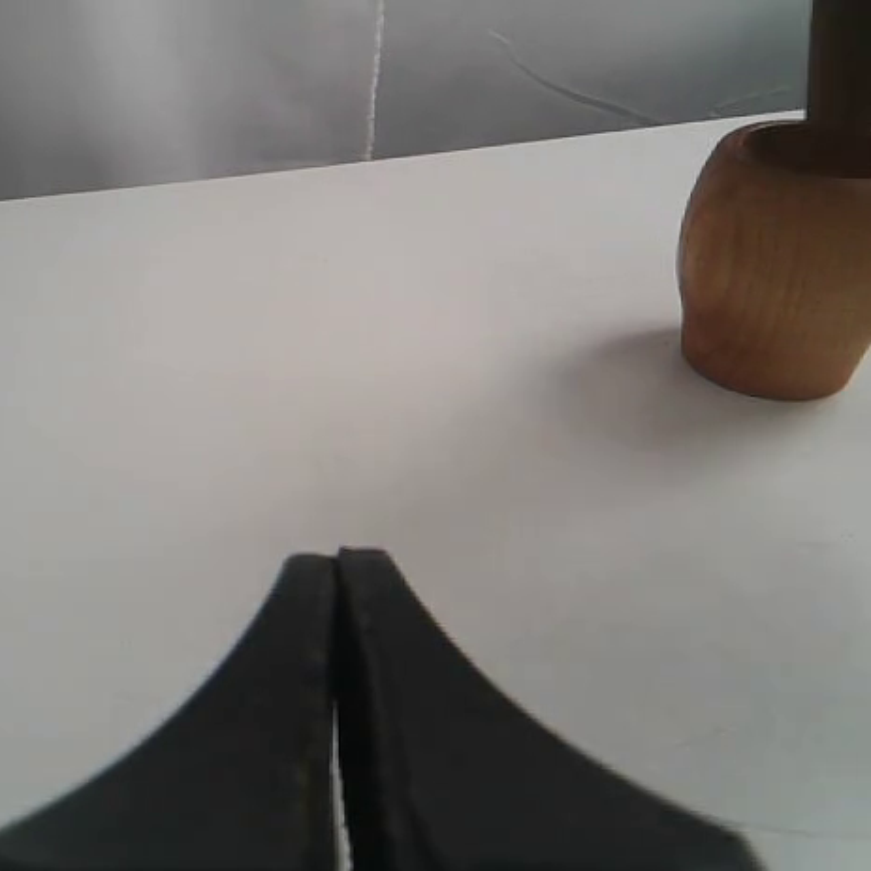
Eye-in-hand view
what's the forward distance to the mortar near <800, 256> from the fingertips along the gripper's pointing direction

That'd be 24.8 cm.

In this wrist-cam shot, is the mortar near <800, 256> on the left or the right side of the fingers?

For the mortar near <800, 256>, it's right.

